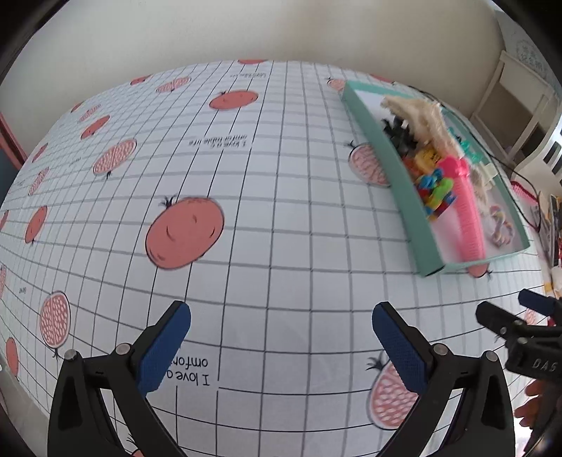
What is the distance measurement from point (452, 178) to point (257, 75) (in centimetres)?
34.3

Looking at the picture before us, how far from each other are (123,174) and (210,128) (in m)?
0.115

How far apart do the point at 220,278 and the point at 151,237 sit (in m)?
0.071

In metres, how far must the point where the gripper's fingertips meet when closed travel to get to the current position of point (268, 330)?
0.024

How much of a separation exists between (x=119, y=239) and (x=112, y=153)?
0.498 feet

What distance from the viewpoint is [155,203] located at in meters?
0.170

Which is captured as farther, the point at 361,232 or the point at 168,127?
the point at 168,127

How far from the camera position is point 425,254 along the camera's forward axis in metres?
0.144

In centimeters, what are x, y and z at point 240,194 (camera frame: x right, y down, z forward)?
(-3.3, -4.0, 17.7)

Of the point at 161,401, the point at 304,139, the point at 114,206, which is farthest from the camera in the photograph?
the point at 304,139

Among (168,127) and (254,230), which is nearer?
(254,230)

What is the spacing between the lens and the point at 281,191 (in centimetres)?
17.9

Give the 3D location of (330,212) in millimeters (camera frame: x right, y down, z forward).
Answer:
(41, -24, 172)

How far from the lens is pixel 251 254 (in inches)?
6.06

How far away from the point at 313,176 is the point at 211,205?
9.4 centimetres

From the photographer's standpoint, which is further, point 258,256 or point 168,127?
point 168,127

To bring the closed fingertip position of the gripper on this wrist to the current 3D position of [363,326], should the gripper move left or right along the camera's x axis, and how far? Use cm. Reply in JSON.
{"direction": "right", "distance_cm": 5.8}

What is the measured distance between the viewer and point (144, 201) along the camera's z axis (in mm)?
172

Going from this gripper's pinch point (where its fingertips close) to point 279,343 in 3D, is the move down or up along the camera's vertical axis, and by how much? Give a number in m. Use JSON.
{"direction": "down", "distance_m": 0.030}

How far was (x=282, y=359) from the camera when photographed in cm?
12.4

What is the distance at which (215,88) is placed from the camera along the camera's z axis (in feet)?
0.893

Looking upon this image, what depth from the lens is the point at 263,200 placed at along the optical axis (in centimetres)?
17.4

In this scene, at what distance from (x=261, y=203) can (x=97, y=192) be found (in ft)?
0.643

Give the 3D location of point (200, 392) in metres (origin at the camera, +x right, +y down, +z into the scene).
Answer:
(-0.052, 0.098, 0.110)

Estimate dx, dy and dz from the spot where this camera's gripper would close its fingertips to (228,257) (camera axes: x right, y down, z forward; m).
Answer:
(-0.037, -0.024, 0.021)

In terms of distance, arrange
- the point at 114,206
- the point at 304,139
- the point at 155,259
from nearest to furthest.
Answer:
the point at 155,259, the point at 114,206, the point at 304,139

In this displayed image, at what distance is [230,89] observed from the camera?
0.884 feet
